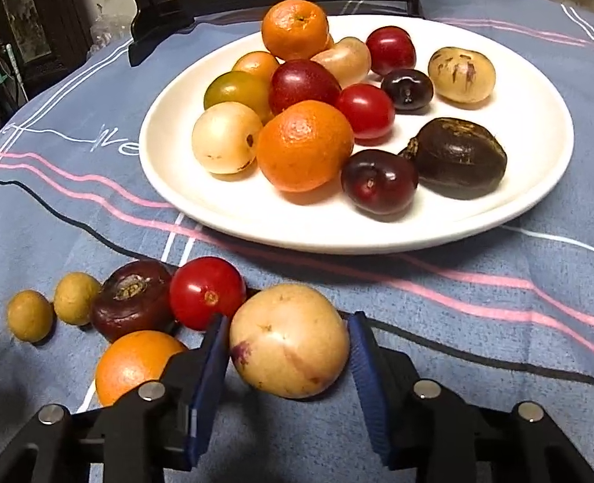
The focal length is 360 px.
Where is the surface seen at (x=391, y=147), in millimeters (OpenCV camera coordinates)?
(51, -51, 185)

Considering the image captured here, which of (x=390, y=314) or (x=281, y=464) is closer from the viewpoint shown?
(x=281, y=464)

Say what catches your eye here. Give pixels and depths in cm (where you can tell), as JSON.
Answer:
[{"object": "pale fruit", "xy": [289, 339], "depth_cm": 10.6}, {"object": "white plate", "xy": [528, 177]}, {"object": "tomato", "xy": [207, 291], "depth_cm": 12.6}, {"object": "dark fruit", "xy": [130, 298], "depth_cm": 13.4}, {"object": "orange", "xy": [137, 364], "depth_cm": 10.2}]

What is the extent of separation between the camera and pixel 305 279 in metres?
0.148

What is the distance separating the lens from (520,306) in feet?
0.389

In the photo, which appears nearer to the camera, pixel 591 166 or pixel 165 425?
pixel 165 425

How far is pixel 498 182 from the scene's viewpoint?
143 millimetres

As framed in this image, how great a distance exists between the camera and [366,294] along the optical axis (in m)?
0.138

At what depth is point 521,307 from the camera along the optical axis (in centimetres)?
11.8

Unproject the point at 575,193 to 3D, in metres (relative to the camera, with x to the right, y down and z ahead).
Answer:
(0.149, -0.024, 0.147)

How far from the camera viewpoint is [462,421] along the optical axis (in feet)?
0.214

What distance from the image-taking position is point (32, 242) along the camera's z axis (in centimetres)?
18.9

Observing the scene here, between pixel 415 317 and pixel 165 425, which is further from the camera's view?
pixel 415 317

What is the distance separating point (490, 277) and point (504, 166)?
0.167ft

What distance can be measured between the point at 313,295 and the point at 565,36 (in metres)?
0.391

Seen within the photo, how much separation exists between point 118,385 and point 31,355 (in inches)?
3.63

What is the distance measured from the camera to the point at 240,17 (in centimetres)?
40.2

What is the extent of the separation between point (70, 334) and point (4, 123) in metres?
1.971
